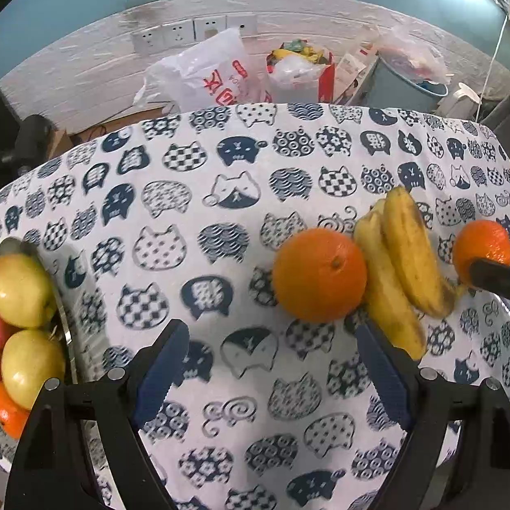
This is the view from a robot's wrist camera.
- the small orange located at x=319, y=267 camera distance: 6 inches.
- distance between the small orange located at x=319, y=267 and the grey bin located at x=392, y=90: 27 inches.
